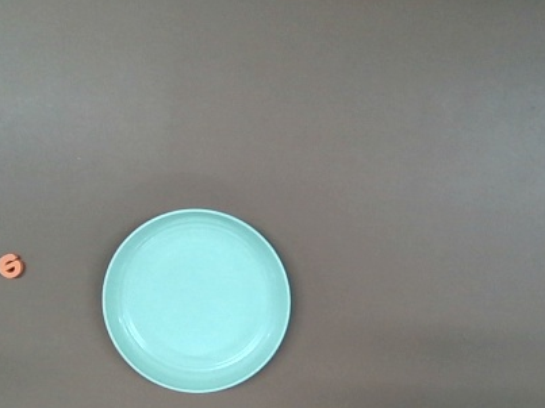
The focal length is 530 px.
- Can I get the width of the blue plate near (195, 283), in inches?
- 7.8 in
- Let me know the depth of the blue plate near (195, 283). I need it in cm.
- 56.9 cm
